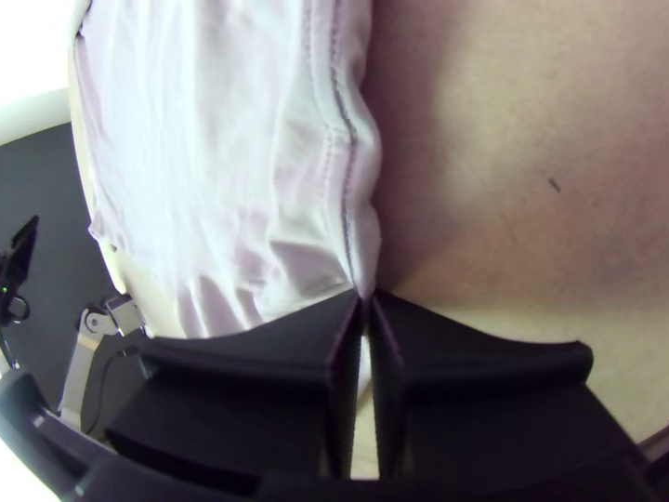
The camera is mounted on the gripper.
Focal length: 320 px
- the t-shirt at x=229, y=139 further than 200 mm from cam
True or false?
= False.
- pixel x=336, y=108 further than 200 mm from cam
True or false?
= False.
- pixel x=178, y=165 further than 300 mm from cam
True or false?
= False.
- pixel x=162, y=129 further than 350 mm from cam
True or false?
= False.
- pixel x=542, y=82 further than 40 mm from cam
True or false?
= True.
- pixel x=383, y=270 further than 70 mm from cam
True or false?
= True.
